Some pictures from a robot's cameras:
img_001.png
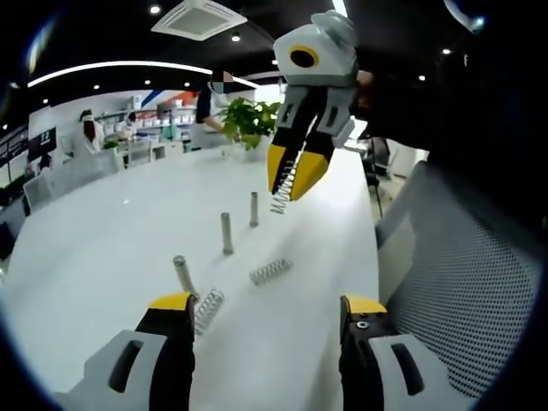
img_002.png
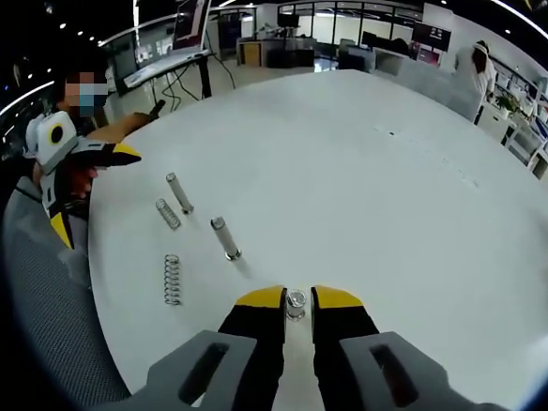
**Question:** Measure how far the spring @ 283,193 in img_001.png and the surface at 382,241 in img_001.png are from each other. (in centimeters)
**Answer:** A string stretched from the spring @ 283,193 in img_001.png to the surface at 382,241 in img_001.png would measure 25.1 cm.

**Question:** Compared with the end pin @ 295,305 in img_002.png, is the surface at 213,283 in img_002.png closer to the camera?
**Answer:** No.

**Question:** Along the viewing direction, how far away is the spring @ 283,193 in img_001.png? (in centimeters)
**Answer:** The camera is separated from the spring @ 283,193 in img_001.png by 17.5 cm.

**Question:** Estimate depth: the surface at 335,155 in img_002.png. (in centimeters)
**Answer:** The surface at 335,155 in img_002.png is at a depth of 30.3 cm.

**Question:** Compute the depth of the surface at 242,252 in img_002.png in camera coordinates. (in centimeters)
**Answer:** As far as I can tell, the surface at 242,252 in img_002.png is 20.2 cm from the camera.

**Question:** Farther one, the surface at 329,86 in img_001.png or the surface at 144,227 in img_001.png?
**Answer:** Depth comparison of the surface at 329,86 in img_001.png and the surface at 144,227 in img_001.png: the farther is the surface at 144,227 in img_001.png.

